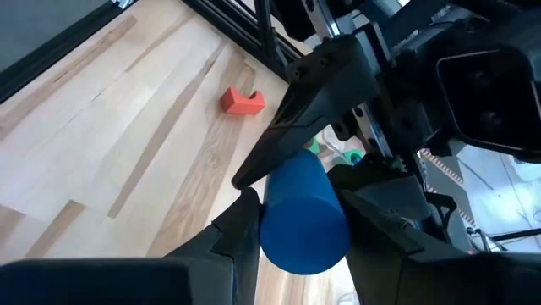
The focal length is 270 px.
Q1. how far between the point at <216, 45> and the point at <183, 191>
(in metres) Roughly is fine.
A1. Estimated: 0.28 m.

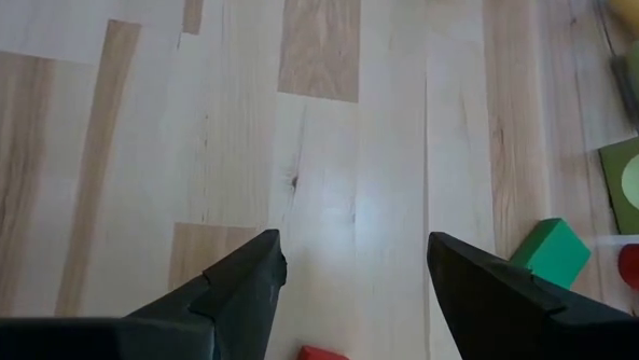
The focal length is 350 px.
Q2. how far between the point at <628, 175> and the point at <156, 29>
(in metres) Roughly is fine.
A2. Estimated: 0.30 m.

